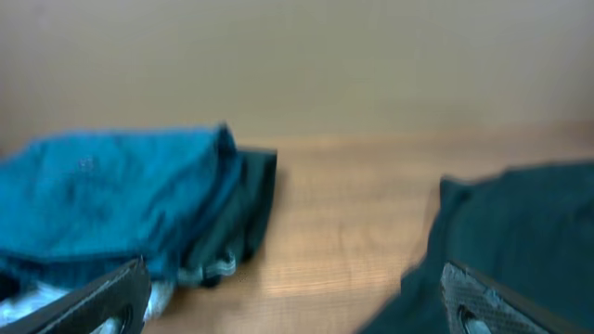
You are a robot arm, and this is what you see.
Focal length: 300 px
[request] How far back from the lens is the teal-blue garment at (x=114, y=195)? Answer in mm.
[reply] Roughly 290 mm.
[request] Looking at the image, how far left or right of the fingertips is the teal-blue garment at (x=114, y=195)? Answer in mm.
[reply] 178 mm to the left.
[request] Estimate how far from the lens the dark fabric at (x=232, y=237) is. Answer in mm.
[reply] Roughly 301 mm.
[request] sideways offset the dark fabric at (x=232, y=237) vs gripper
Answer in mm.
[reply] 65 mm to the left.
